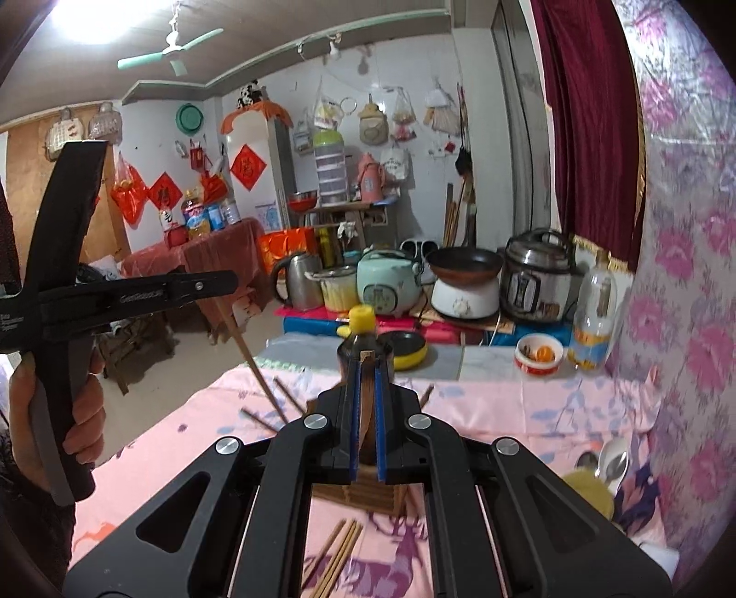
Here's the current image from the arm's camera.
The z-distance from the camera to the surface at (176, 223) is 145 cm.
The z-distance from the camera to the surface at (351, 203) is 210 cm.
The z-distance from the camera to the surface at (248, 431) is 48 cm.
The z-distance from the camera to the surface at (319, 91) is 205 cm.
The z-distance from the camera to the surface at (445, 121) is 187 cm.
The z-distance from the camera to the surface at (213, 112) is 228 cm.
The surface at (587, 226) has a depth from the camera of 67 cm.
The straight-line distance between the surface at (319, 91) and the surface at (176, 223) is 168 cm.
